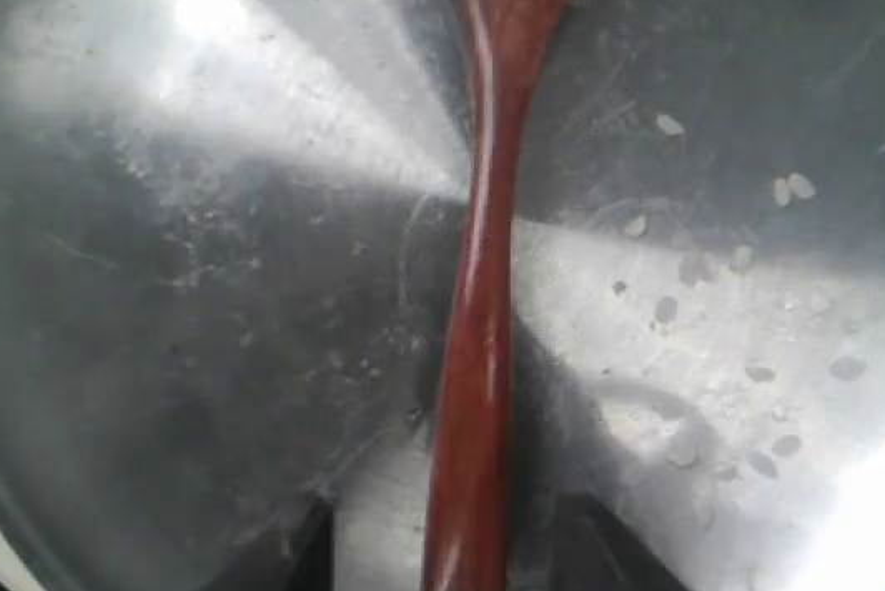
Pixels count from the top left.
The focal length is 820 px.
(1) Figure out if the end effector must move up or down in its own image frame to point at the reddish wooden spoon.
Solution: In the camera picture, the vertical way to aim at the reddish wooden spoon is up.
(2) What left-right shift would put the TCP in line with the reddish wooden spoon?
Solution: The side offset from the fingertips to the reddish wooden spoon works out to 0.5 inches to the right.
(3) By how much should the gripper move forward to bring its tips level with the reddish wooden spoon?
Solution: Moving straight along its axis, the tool tip reaches the level of the reddish wooden spoon after 2.0 inches.
